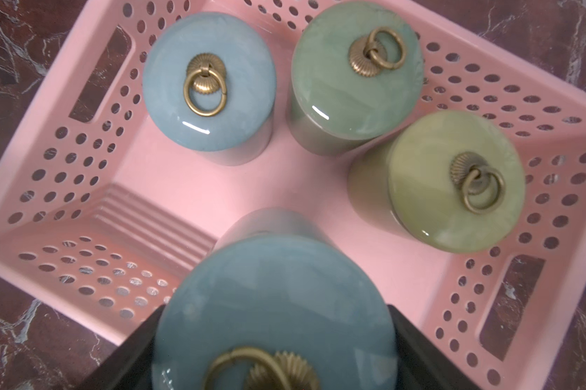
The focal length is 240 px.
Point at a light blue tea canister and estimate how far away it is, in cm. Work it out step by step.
Location: (209, 76)
Edge pixels: (142, 82), (275, 93)
Size in pixels = √((275 − 142)² + (93 − 82)²) = 133 px
True size ≈ 7.8 cm
Depth = focal length × true size ÷ size in pixels = 240 × 7.8 ÷ 133 = 14.1 cm
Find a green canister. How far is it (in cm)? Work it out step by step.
Location: (437, 184)
Edge pixels: (418, 239), (463, 112)
Size in pixels = √((463 − 418)² + (239 − 112)²) = 135 px
True size ≈ 7.4 cm
Depth = focal length × true size ÷ size in pixels = 240 × 7.4 ÷ 135 = 13.2 cm
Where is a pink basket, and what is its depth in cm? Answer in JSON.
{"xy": [94, 232], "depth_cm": 21.4}
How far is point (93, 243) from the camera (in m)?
0.199
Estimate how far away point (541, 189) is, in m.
0.173
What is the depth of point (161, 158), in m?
0.223
